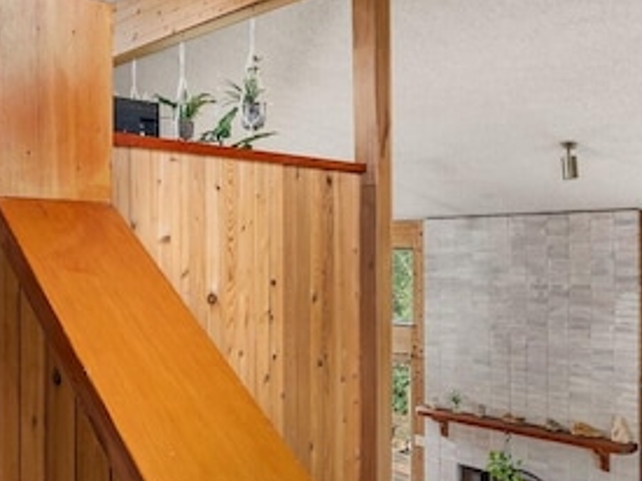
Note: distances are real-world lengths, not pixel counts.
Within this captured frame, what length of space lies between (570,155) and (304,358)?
3.16 metres

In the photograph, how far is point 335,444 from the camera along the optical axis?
2549 mm

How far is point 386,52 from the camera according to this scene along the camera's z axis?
2.79m

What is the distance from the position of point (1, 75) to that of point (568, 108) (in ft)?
13.6

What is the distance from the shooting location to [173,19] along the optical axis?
155 inches

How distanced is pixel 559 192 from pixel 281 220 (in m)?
4.61

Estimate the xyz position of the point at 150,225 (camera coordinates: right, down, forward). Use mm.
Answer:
(-487, -41, 1873)

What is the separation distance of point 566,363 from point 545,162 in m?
2.36

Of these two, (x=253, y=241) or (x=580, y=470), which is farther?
(x=580, y=470)

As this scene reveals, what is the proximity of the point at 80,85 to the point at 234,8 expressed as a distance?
9.00ft

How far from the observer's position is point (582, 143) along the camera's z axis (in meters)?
5.07

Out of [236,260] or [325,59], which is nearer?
[236,260]

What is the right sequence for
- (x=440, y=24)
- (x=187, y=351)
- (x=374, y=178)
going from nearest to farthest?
1. (x=187, y=351)
2. (x=374, y=178)
3. (x=440, y=24)

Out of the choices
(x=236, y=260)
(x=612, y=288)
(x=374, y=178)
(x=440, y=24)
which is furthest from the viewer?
(x=612, y=288)

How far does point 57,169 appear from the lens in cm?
94

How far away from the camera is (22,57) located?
89 cm

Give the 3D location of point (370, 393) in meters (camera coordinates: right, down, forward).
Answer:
(0.18, 0.60, 2.63)

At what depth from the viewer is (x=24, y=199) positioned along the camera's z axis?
90 cm

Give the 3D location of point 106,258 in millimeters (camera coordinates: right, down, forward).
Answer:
(-290, 24, 880)

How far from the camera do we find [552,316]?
22.8 feet

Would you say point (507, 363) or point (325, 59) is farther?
point (507, 363)

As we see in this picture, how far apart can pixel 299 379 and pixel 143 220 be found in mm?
897

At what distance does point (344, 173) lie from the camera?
8.57 feet
